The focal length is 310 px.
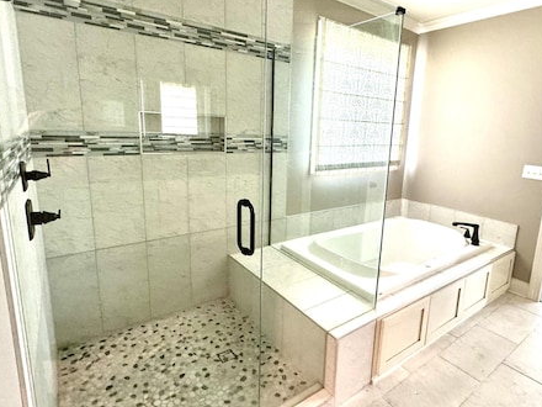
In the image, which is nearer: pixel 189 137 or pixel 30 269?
pixel 30 269

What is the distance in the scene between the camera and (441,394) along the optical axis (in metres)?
1.72

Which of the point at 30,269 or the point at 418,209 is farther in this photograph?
the point at 418,209

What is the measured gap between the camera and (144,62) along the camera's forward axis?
1.97 meters

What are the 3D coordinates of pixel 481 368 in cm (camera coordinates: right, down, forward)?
(135, 105, 189)

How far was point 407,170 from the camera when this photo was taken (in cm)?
355

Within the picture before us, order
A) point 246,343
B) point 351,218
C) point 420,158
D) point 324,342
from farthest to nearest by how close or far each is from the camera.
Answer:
point 420,158 → point 351,218 → point 246,343 → point 324,342

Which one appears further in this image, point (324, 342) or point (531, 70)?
point (531, 70)

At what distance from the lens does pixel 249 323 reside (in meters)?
2.29

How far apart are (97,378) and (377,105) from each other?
2644 mm

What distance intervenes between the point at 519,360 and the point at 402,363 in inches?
31.3

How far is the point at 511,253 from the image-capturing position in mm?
2642

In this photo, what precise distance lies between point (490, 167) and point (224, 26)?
8.81ft

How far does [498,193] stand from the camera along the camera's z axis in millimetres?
2753

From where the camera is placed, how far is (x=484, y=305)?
2.52 m

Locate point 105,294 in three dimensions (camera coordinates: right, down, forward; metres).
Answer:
(-1.05, 0.58, 2.17)

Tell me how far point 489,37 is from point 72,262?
12.6 ft

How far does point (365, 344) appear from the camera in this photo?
172cm

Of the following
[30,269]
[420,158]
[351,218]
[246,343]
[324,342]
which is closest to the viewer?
[30,269]

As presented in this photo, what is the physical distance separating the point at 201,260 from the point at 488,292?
243 cm

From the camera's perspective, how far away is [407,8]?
282 centimetres

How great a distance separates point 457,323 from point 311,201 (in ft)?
4.95

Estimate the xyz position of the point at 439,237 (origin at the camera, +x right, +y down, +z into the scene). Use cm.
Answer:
(169, 33, 293)
